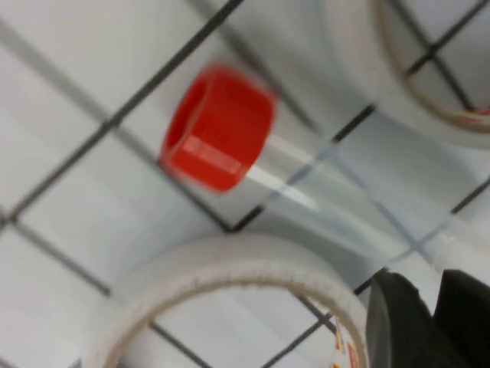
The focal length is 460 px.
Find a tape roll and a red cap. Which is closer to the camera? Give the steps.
Tape roll: at (210, 264), depth ≈ 12.1 cm
Red cap: at (218, 130), depth ≈ 9.8 cm
Compare the depths: 9.8 < 12.1
Answer: red cap
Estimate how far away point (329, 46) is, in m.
0.125
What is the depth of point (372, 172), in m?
0.141
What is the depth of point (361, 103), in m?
0.133
